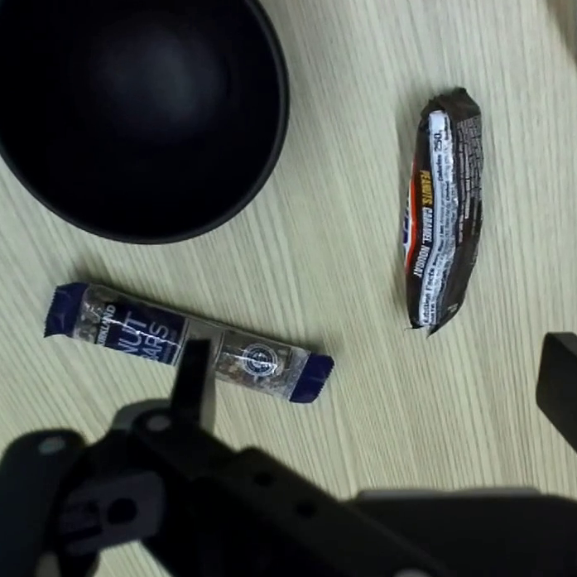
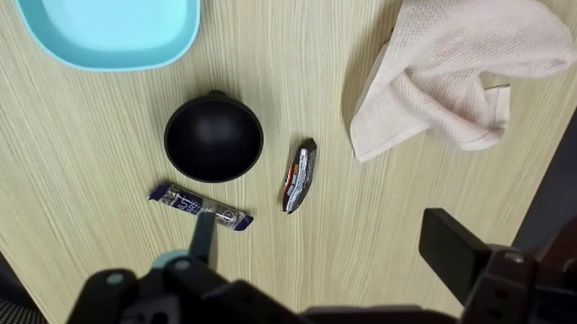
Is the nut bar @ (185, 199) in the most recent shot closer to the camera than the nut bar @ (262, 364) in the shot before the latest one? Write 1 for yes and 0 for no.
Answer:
0
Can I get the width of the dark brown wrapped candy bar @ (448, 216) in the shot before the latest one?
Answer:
1.5 inches
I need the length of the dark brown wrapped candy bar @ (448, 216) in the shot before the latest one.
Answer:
5.0 inches
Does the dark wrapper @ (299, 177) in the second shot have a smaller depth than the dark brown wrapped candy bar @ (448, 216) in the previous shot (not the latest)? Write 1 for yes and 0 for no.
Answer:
0
